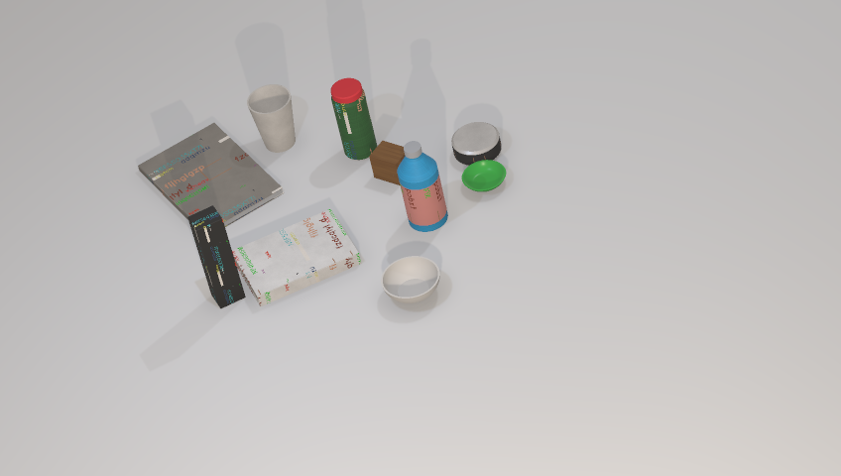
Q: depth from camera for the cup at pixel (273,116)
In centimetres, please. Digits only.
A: 514
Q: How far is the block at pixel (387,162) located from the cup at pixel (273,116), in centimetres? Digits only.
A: 23
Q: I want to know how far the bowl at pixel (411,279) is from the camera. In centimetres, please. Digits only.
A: 492
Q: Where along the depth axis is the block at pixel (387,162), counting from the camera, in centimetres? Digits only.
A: 507
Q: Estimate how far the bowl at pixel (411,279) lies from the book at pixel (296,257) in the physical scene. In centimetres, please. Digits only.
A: 21
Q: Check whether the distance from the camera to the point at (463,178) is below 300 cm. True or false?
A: false
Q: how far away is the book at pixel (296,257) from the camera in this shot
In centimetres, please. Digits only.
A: 497
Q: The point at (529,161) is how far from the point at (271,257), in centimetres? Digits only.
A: 49
